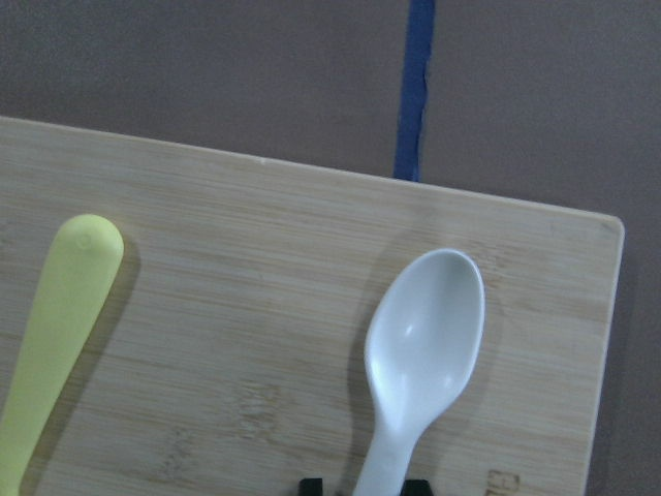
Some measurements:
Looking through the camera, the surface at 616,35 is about 0.171m away.
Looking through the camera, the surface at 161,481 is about 0.162m away.
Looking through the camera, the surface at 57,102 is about 0.180m away.
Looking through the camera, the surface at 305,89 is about 0.176m away.
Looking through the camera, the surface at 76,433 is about 0.164m away.
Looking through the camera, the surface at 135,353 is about 0.164m away.
